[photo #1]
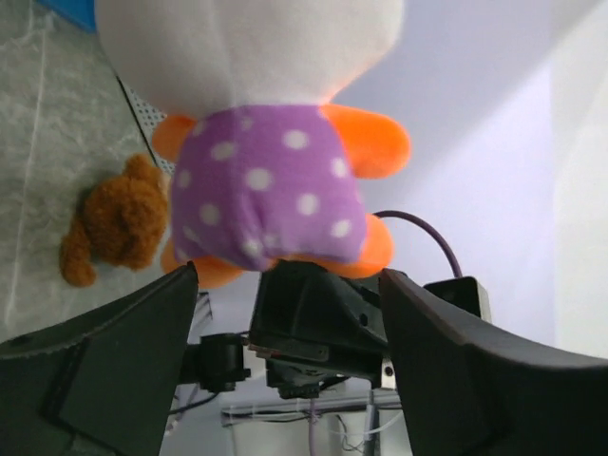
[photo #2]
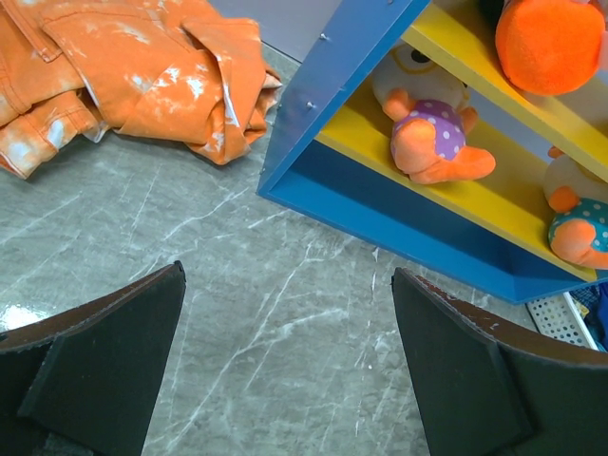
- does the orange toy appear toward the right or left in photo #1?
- Left
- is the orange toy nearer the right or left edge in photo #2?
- Right
